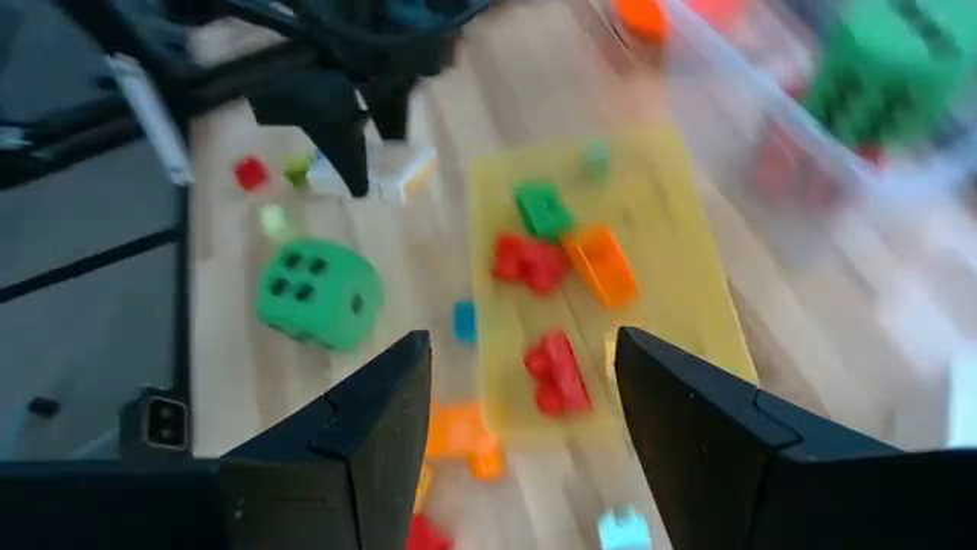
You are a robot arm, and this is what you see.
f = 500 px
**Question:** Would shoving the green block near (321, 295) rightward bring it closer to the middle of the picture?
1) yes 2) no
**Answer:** 1

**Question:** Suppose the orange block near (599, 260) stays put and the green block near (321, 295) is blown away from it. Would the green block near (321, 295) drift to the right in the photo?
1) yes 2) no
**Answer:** 2

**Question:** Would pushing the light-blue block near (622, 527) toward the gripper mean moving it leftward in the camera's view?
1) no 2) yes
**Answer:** 2

